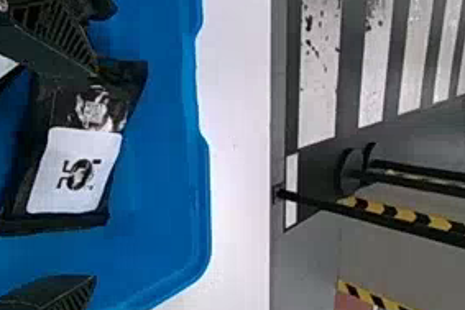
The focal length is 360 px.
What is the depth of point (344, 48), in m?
2.077
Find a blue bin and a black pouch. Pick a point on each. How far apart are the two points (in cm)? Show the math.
Blue bin: pixel (147, 255), depth ≈ 30.7 cm
Black pouch: pixel (69, 145), depth ≈ 23.5 cm
Gap in the image plane ≈ 9.6 cm
Depth gap = 30.7 − 23.5 = 7.2 cm
Straight-line distance = √(gap in the image plane² + depth gap²) = √(9.6² + 7.2²) = 12.0 cm
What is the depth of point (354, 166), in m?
2.409
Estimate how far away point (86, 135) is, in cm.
24.1
